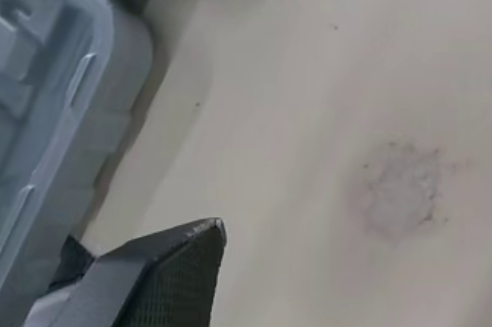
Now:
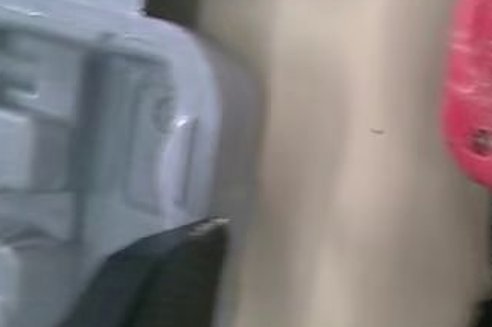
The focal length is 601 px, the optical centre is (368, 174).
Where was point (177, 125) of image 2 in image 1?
[84, 57]
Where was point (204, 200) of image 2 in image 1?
[85, 107]
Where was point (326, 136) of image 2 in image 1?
[189, 101]
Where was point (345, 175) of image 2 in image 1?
[191, 130]
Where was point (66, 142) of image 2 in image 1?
[36, 53]
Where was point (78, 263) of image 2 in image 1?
[17, 134]
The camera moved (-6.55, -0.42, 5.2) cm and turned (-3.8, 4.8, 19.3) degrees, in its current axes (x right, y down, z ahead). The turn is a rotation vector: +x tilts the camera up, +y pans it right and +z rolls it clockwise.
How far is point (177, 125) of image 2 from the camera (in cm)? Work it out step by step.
In image 1: (84, 57)
Lens distortion: small
Corrected for the turn = (84, 57) rotated by (3.8, -4.8, -19.3) degrees = (-14, 125)
Parallax in x = -14 - 177 = -191 px
Pixels from centre = -14 - 368 = -382 px
Depth = (focal length * move right - pixels from centre * move ahead) / parallax = (601 * (-6.55) - (-382) * 5.2) / (-191) = (-3936.55 - (-1986.4)) / (-191) = -1950.15 / (-191) = 10.2 cm
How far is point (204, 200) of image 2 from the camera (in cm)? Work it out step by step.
In image 1: (85, 107)
Lens distortion: small
Corrected for the turn = (85, 107) rotated by (3.8, -4.8, -19.3) degrees = (7, 174)
Parallax in x = 7 - 204 = -197 px
Pixels from centre = 7 - 368 = -361 px
Depth = (focal length * move right - pixels from centre * move ahead) / parallax = (601 * (-6.55) - (-361) * 5.2) / (-197) = (-3936.55 - (-1877.2)) / (-197) = -2059.35 / (-197) = 10.5 cm
